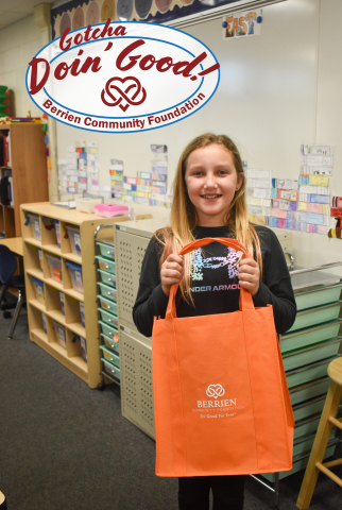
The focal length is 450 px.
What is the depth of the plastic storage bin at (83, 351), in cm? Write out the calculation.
Edge pixels: (82, 337), (85, 363)
Actual size ≈ 17.8 cm
Apparent size = sqrt((85 - 82)^2 + (363 - 337)^2) = 26 px
Depth = focal length * actual size / apparent size = 450 * 17.8 / 26 = 308.1 cm
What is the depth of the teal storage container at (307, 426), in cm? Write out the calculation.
Edge pixels: (294, 439), (320, 414)
Actual size ≈ 15.8 cm
Apparent size = sqrt((320 - 294)^2 + (439 - 414)^2) = 36 px
Depth = focal length * actual size / apparent size = 450 * 15.8 / 36 = 197.5 cm
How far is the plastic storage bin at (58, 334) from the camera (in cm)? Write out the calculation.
Edge pixels: (57, 322), (64, 348)
Actual size ≈ 19.7 cm
Apparent size = sqrt((64 - 57)^2 + (348 - 322)^2) = 27 px
Depth = focal length * actual size / apparent size = 450 * 19.7 / 27 = 328.3 cm
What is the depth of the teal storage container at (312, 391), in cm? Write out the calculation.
Edge pixels: (290, 398), (329, 383)
Actual size ≈ 18.5 cm
Apparent size = sqrt((329 - 290)^2 + (398 - 383)^2) = 42 px
Depth = focal length * actual size / apparent size = 450 * 18.5 / 42 = 198.2 cm
